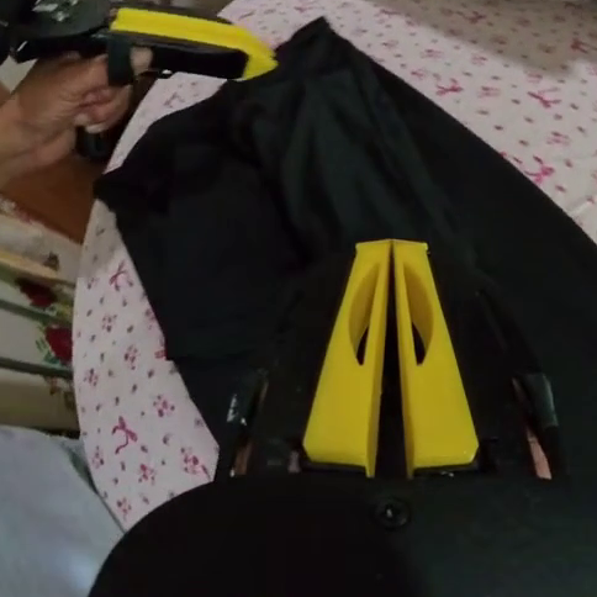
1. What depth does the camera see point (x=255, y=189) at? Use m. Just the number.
0.254
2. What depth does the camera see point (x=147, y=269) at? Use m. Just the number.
0.270
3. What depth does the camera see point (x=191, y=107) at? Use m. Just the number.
0.314
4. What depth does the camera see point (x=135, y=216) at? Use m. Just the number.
0.290
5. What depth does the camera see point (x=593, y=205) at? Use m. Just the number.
0.167
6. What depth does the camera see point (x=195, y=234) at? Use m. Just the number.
0.260
